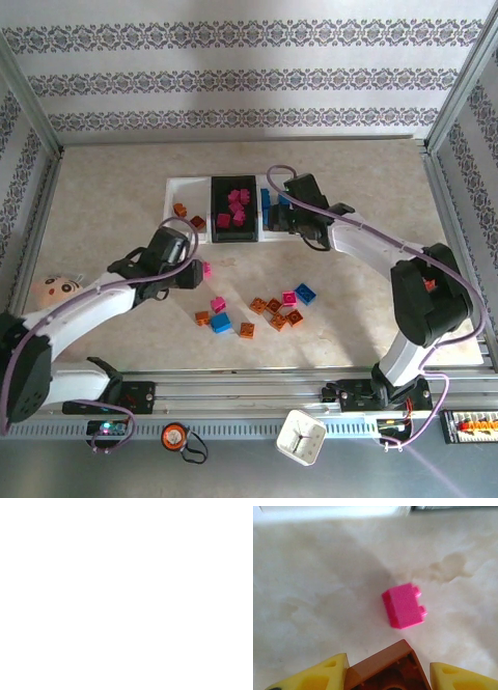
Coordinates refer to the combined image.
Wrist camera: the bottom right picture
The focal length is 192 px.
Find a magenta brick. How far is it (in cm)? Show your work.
Location: (404, 605)
Edge pixels: (398, 586), (410, 626)
Size in the image = √((410 - 398)² + (626 - 586)²) = 42 px
Real size ≈ 3.1 cm
Depth = focal length · real size / size in the image = 192 · 3.1 / 42 = 14.2 cm
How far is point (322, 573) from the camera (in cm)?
16.1
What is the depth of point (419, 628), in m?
0.174
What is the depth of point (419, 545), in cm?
18.3
